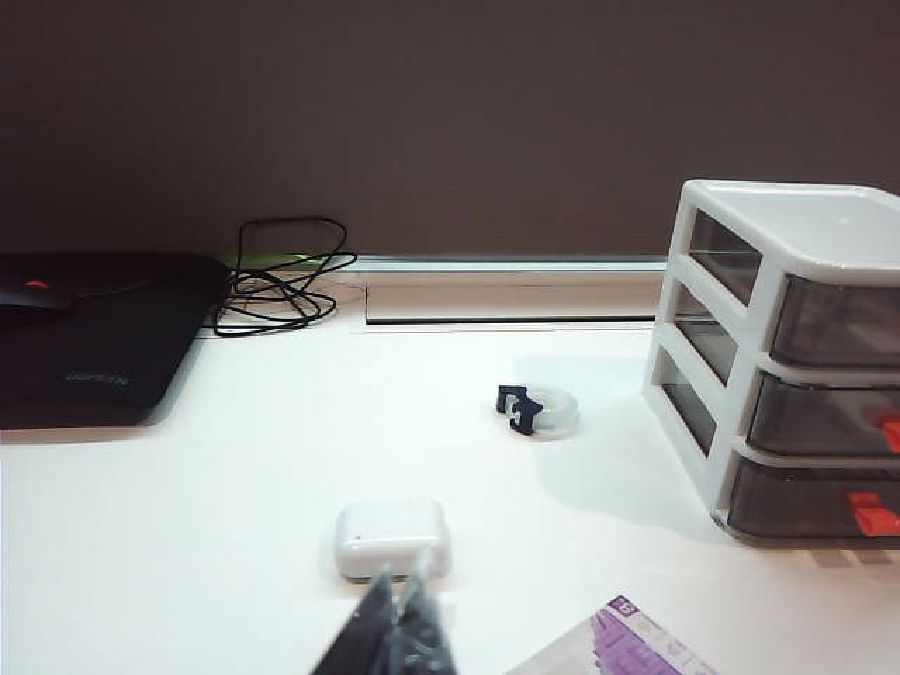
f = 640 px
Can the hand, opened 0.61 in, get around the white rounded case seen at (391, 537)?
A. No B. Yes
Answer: A. No
